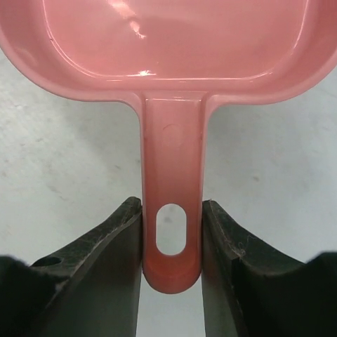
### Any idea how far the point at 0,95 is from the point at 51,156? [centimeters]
6.5

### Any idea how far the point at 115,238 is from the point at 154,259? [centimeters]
4.0

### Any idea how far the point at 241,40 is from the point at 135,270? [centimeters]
10.5

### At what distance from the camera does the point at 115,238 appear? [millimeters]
92

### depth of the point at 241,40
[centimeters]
12.9

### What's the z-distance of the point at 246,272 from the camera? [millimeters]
59

